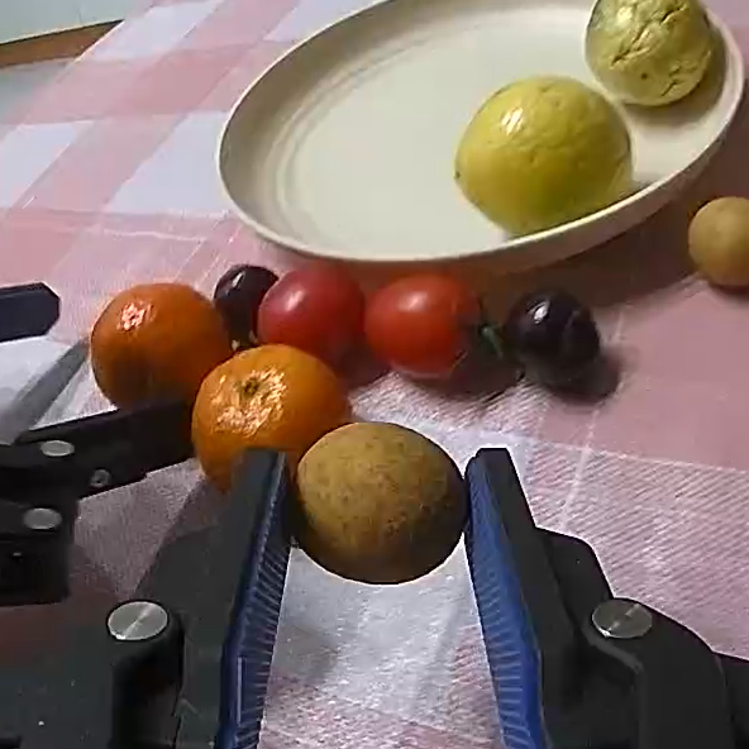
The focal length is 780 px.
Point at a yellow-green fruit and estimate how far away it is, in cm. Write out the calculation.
Position in the image: (544, 156)
Edges: (458, 185), (623, 120)
Size in the image = sqrt((623 - 458)^2 + (185 - 120)^2) = 177 px
Real size: about 5.0 cm
Distance from the camera = focal length * real size / size in the image = 780 * 5.0 / 177 = 22.0 cm
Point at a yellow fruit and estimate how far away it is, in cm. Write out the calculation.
Position in the image: (376, 492)
Edges: (380, 582), (383, 424)
Size in the image = sqrt((383 - 380)^2 + (582 - 424)^2) = 158 px
Real size: about 2.4 cm
Distance from the camera = focal length * real size / size in the image = 780 * 2.4 / 158 = 11.8 cm
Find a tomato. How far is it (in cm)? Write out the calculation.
Position in the image: (425, 315)
Edges: (372, 297), (470, 346)
Size in the image = sqrt((470 - 372)^2 + (346 - 297)^2) = 110 px
Real size: about 2.9 cm
Distance from the camera = focal length * real size / size in the image = 780 * 2.9 / 110 = 20.6 cm
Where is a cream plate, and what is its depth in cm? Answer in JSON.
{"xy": [340, 144], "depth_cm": 31.0}
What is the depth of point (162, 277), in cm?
28.6
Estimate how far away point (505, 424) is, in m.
0.196
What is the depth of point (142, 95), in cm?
42.4
